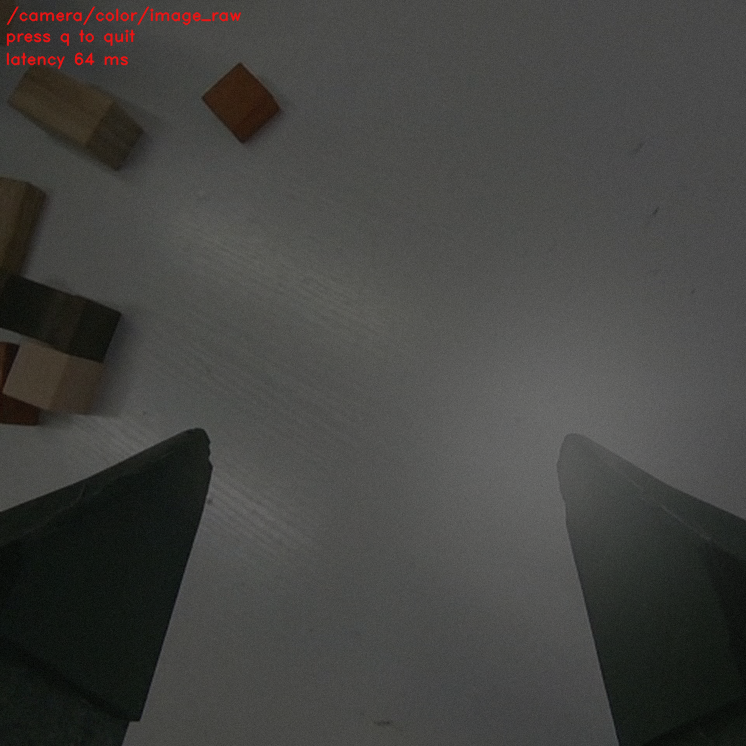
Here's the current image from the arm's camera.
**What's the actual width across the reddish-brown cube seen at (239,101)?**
33 mm

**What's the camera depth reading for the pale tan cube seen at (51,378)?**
305 mm

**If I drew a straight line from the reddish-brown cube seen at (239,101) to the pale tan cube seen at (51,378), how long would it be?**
175 mm

